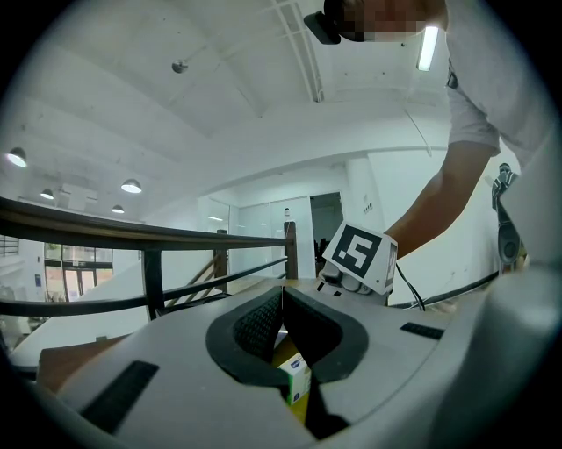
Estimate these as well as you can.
When you look at this picture and think about how far things are from the camera, which would you say is nearer, point x=200, y=200 or point x=237, y=145?
=> Point x=237, y=145
What's the z-distance of point x=363, y=190 from the camera? In m, please.
=> About 2.32 meters
which of point x=319, y=236 and point x=401, y=176 does the camera see from farther away
=> Point x=319, y=236
Estimate the camera's range to point x=187, y=212. In m, please.
=> About 3.27 meters
How long would a straight line from point x=401, y=176 to point x=353, y=174 be? In m, please.
=> About 1.35 meters
How much distance separates the camera from point x=353, y=174? In m, please.
=> About 2.83 meters
